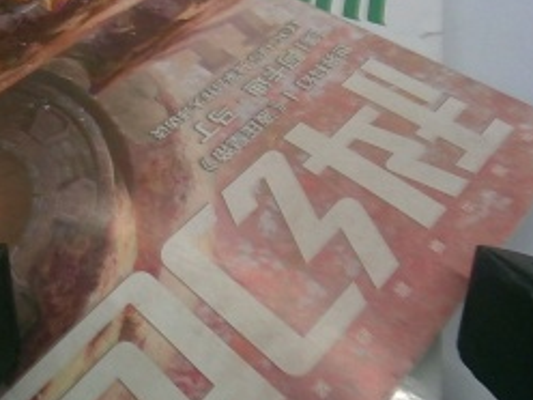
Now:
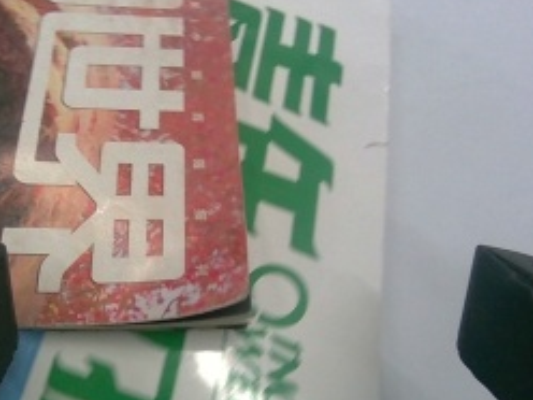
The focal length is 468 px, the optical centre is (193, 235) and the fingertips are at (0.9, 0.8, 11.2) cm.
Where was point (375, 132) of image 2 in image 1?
[431, 22]
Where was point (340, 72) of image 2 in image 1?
out of view
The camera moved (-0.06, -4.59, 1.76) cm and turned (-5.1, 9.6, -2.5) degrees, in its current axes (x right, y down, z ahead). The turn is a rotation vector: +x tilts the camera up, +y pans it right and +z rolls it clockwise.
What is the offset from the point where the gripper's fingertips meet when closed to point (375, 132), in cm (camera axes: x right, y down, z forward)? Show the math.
Match in image 1: (431, 22)
Lens distortion: small
With the camera's turn undone = (431, 22) rotated by (5.1, -9.6, 2.5) degrees = (356, -5)
Disparity in y = -5 - 132 = -137 px
Pixels from centre = -5 - 235 = -240 px
Depth = (focal length · move down - pixels from centre · move ahead) / disparity = (468 · (-4.59) - (-240) · 1.76) / (-137) = (-2148.12 - (-422.4)) / (-137) = -1725.72 / (-137) = 12.6 cm
Right of the camera = (x - centre x) · depth / focal length = (375 - 193) · 12.6 / 468 = 4.9 cm
Down from the camera = (y - centre y) · depth / focal length = (132 - 235) · 12.6 / 468 = -2.8 cm
Offset = (right, down, depth) - fingertips = (4.9, -2.8, 12.6) - (0.9, 0.8, 11.2) = (4.0, -3.6, 1.4) cm
Would closing now pinch that exact spot? no
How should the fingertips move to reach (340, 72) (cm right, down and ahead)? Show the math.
Match in image 1: out of view, so can't triangulate
Depth by eye ≈ 14.1 cm
Right of the camera = (x - centre x) · depth / focal length = (340 - 193) · 14.1 / 468 = 4.4 cm
Down from the camera = (y - centre y) · depth / focal length = (72 - 235) · 14.1 / 468 = -4.9 cm
Offset = (right, down, depth) - fingertips = (4.4, -4.9, 14.1) - (0.9, 0.8, 11.2) = (3.5, -5.7, 2.9) cm
Would closing now pinch that exact spot? no
